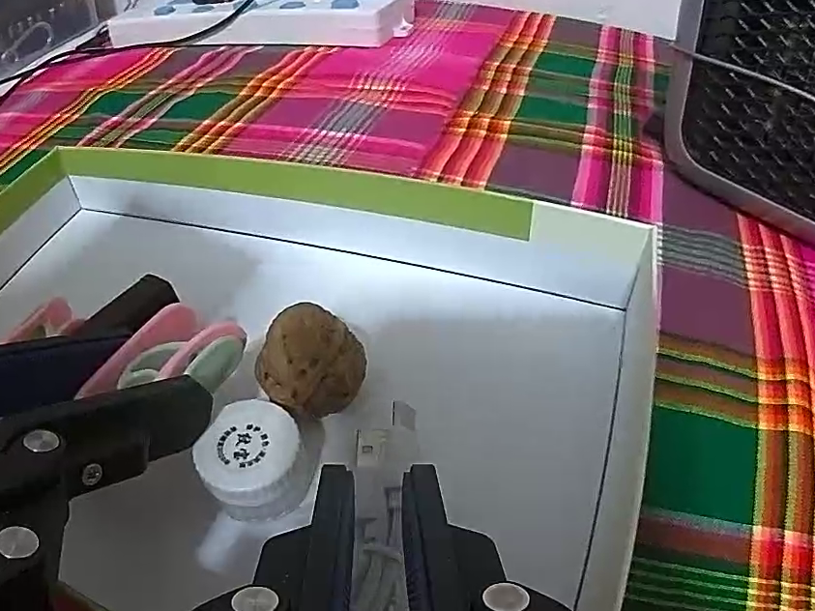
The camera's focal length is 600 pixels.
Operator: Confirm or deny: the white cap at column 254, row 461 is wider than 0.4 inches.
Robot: Yes.
